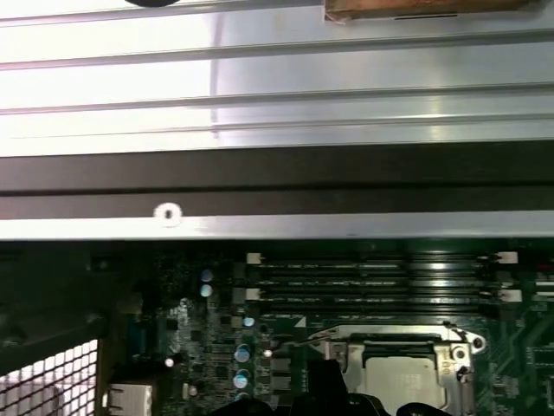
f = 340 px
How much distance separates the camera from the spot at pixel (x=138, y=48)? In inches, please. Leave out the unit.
10.3

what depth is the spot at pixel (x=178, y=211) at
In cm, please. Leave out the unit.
7.1

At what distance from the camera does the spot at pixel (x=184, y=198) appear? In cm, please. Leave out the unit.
7.1

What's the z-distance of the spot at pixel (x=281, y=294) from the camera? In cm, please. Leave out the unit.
20.9

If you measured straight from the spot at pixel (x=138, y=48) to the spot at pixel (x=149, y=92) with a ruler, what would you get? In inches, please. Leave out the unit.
1.4

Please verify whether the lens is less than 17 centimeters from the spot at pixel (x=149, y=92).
No.

